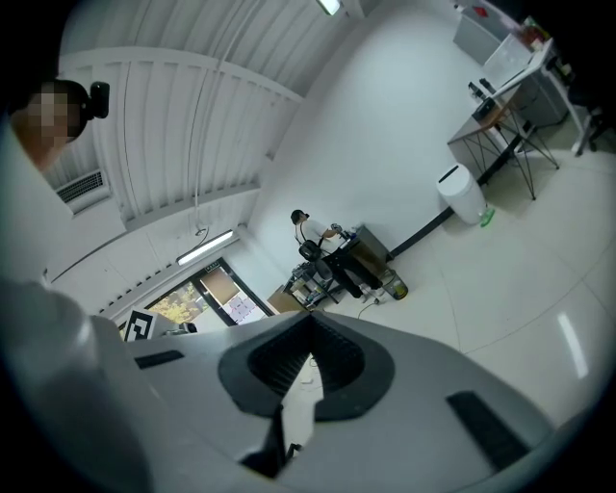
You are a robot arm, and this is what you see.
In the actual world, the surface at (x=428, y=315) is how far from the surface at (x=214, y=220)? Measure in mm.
3545

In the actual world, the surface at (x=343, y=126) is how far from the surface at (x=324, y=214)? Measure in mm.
1372

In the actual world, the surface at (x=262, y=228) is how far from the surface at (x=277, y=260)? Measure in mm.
877

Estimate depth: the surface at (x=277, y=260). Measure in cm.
360.9

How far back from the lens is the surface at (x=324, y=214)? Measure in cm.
244.4

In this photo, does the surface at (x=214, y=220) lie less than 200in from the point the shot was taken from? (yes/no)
yes

